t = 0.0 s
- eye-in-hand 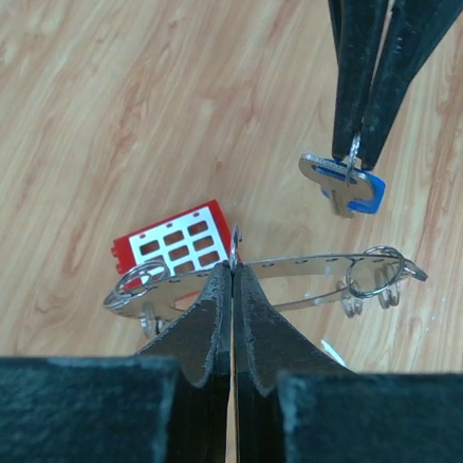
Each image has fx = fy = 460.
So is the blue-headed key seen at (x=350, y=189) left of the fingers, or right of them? right
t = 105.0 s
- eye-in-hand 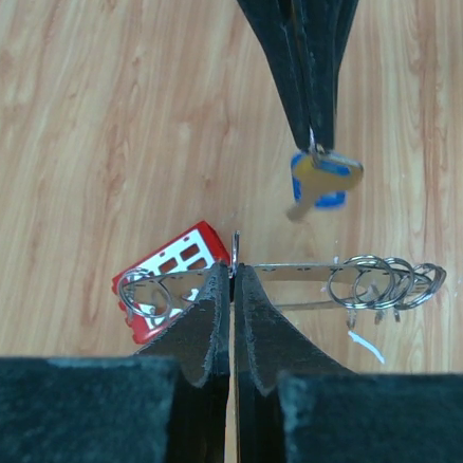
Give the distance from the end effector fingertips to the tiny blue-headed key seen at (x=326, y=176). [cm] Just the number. 5.1
